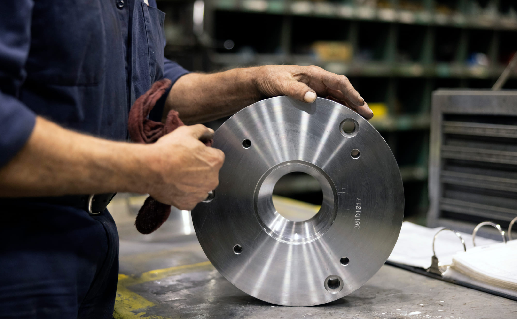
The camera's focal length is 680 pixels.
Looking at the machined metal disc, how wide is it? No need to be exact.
31 cm.
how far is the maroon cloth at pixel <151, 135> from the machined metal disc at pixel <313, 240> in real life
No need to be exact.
28 cm.
